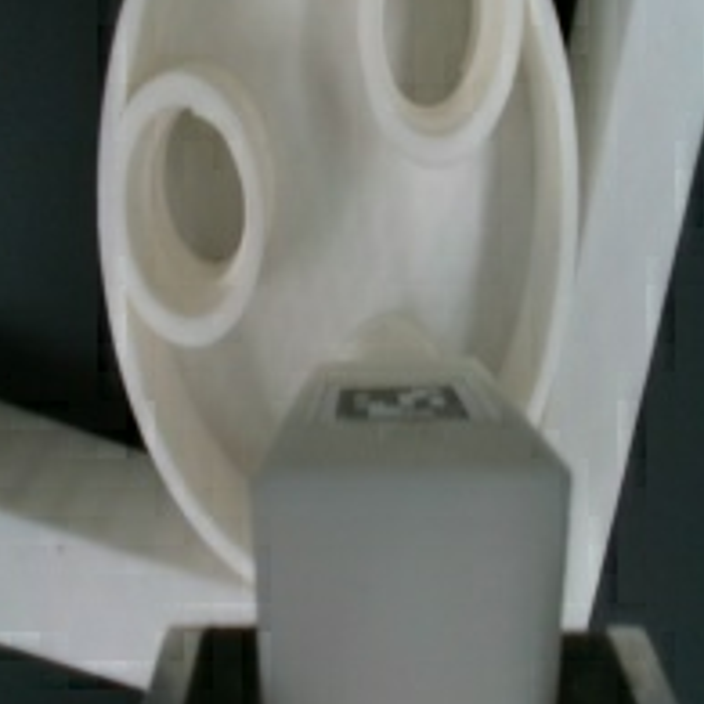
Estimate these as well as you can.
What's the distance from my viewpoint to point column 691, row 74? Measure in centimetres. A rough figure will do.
Approximately 12 centimetres.
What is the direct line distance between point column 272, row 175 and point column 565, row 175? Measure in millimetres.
About 67 millimetres apart.
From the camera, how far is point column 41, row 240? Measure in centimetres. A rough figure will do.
15 centimetres from the camera.
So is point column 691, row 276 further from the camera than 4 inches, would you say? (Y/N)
Y
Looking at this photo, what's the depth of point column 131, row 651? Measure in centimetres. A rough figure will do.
It's about 14 centimetres away.
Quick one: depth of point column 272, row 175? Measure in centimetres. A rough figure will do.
Approximately 14 centimetres.
